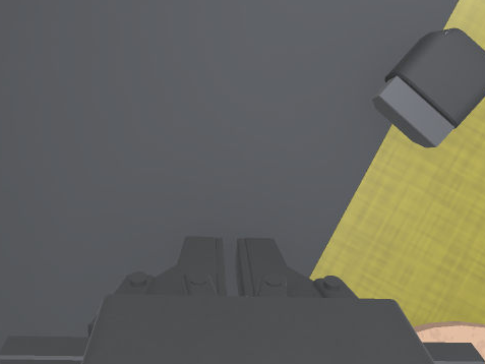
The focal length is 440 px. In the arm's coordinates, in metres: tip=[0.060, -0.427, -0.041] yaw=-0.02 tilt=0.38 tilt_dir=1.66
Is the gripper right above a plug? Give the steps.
Plug: at (435, 85)
Spot straight below the gripper: (228, 250)
Gap right in the picture ≈ 0.058 m
Gap up in the picture ≈ 0.052 m
Picture right, in the arm's axes = (cos(yaw), sin(yaw)) = (cos(-0.02), sin(-0.02)) = (1.000, -0.020)
Picture up, in the arm's axes = (-sin(yaw), cos(yaw)) = (0.020, 1.000)
Move = gap right × picture right + gap up × picture up = 0.058 × (1.000, -0.020) + 0.052 × (0.020, 1.000) = (0.059, 0.051) m
New position = tip + move = (0.060, -0.427) + (0.059, 0.051) = (0.119, -0.376) m
Length of the move = √(0.059² + 0.051²) = 0.078 m
Lined up (within 0.02 m)? 0.078 ≥ 0.02, so no
